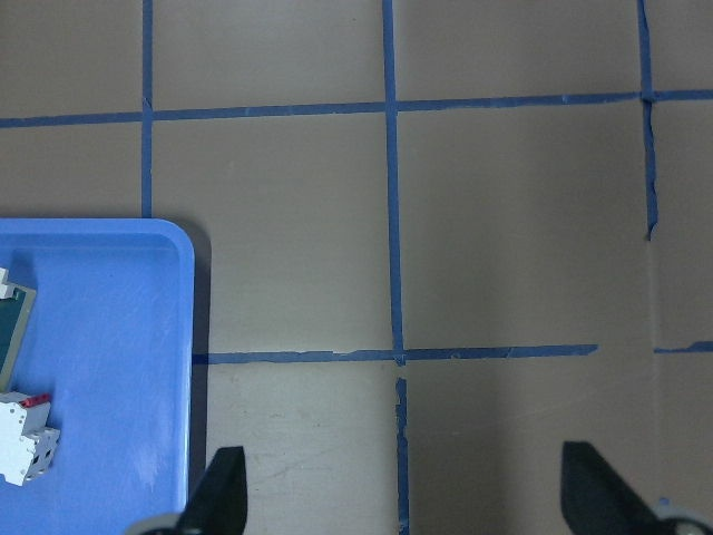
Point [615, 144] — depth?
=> approx. 0.492m
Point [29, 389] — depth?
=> approx. 0.498m
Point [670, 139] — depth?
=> approx. 0.491m
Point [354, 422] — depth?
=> approx. 0.494m
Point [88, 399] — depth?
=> approx. 0.496m
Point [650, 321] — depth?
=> approx. 0.490m
